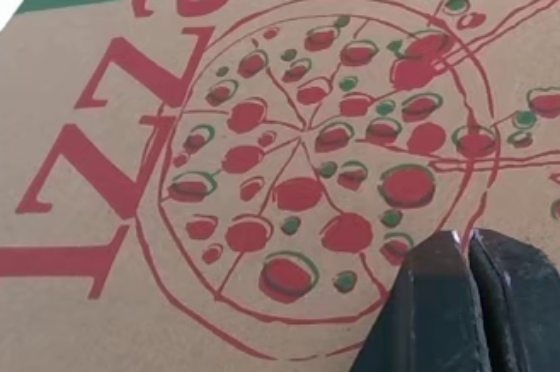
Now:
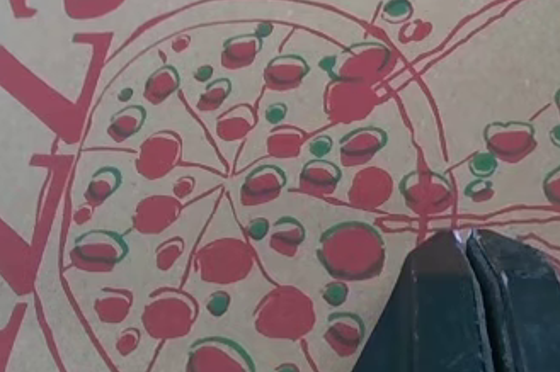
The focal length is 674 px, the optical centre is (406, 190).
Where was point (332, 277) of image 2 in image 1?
[389, 206]
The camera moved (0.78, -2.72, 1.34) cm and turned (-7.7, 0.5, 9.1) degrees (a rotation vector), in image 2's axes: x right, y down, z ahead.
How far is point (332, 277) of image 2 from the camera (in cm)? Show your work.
Match in image 1: (389, 206)
Lens distortion: small
With the camera's turn undone = (389, 206) rotated by (7.7, -0.5, -9.1) degrees = (379, 118)
Disparity in y = 118 - 277 = -159 px
Pixels from centre = 118 - 190 = -72 px
Depth = (focal length × move down - pixels from centre × move ahead) / disparity = (674 × (-2.72) - (-72) × 1.34) / (-159) = (-1833.28 - (-96.48)) / (-159) = -1736.8 / (-159) = 10.9 cm
